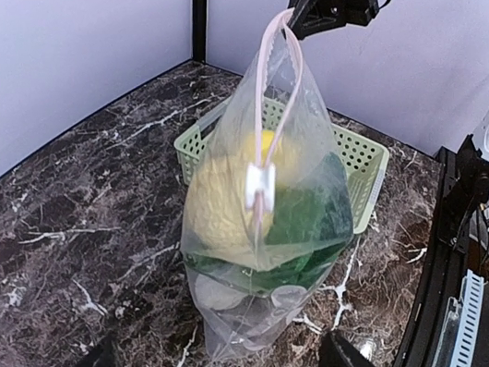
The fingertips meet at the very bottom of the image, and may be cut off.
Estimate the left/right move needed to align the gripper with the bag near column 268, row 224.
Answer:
right 31 mm
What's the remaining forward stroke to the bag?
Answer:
106 mm
